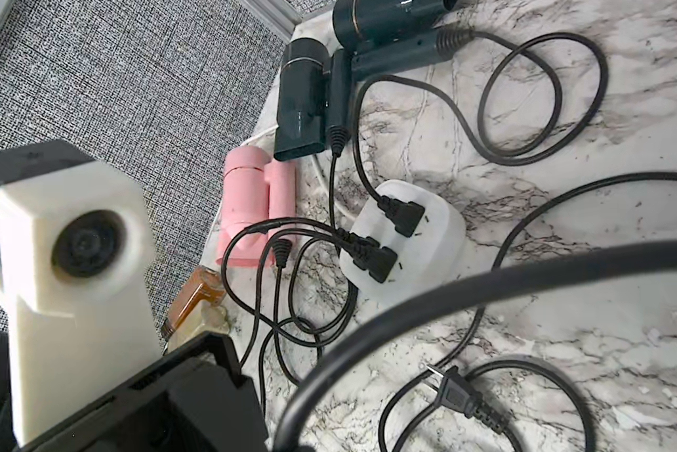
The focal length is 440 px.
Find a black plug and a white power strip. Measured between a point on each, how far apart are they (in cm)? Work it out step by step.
Black plug: at (399, 211), depth ≈ 36.9 cm
White power strip: at (430, 252), depth ≈ 35.4 cm
Offset in the image plane ≈ 3.7 cm
Depth offset = 36.9 − 35.4 = 1.5 cm
Total distance = √(offset in the image plane² + depth offset²) = √(3.7² + 1.5²) = 4.0 cm
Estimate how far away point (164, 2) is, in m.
0.738
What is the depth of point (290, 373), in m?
0.456
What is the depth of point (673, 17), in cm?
31.0
